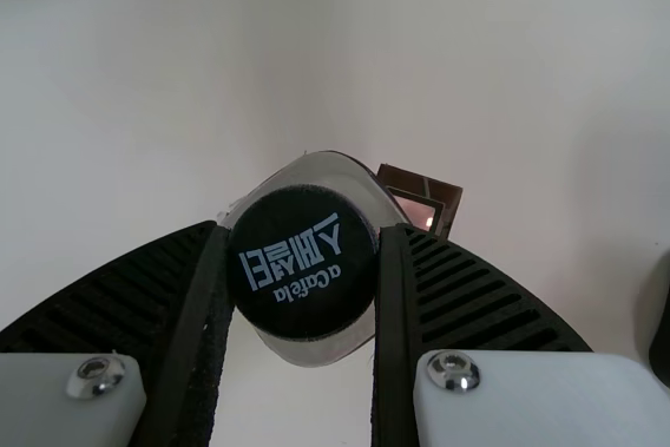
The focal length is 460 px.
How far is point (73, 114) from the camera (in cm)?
36.4
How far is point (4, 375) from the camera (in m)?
0.066
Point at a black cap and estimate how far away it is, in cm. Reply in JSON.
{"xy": [302, 247], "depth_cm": 11.7}
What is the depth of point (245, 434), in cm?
31.2
